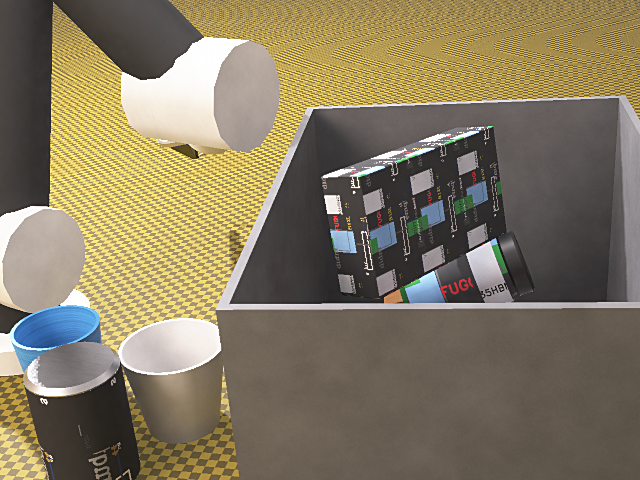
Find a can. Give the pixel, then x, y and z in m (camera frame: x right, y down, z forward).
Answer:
(82, 413), at (-0.178, 0.130, 0.696)

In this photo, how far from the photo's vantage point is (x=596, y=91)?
1616 millimetres

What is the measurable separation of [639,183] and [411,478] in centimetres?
34.1

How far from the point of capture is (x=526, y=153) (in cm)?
89.5

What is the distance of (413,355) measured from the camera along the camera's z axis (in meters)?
0.548

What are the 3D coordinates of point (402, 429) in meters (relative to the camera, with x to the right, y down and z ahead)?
(0.051, 0.117, 0.572)

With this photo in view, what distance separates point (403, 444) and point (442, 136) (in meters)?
0.284

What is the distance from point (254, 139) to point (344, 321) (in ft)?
1.247

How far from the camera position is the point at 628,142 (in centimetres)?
81.8

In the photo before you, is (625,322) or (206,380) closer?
(625,322)

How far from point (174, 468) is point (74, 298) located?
28.5 centimetres

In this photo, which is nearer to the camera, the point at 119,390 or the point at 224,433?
the point at 119,390

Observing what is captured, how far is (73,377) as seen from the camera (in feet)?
2.299

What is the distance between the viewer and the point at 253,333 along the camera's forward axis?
555mm

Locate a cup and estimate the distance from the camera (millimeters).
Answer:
[181,392], 765 millimeters

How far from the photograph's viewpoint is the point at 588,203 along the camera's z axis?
0.909 metres

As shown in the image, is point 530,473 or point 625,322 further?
point 530,473

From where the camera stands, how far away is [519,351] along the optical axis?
1.764 ft

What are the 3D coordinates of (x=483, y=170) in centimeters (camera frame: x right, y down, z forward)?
(13.4, -5.7, 76.0)
